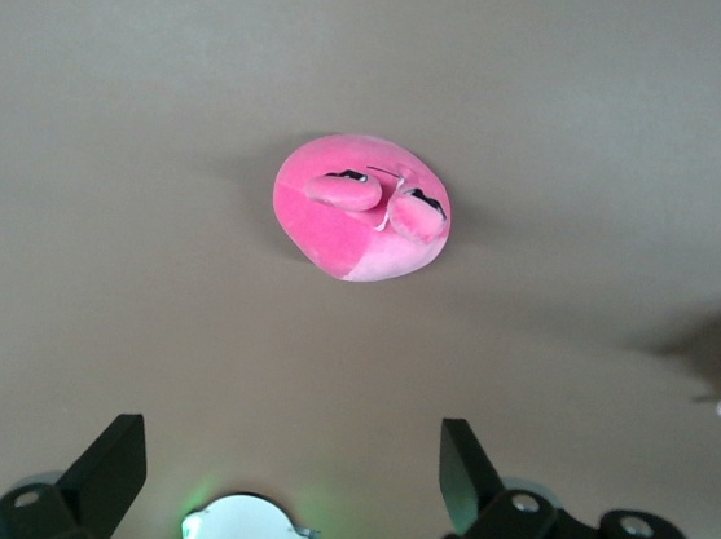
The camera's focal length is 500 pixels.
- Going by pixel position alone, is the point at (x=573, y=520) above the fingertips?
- No.
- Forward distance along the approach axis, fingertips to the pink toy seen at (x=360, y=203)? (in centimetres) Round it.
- 24cm.
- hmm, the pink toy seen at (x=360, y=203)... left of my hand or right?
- Right.
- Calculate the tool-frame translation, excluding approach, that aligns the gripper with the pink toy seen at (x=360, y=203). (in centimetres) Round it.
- 4cm right, 9cm up.
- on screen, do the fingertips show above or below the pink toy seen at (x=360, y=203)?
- Below.
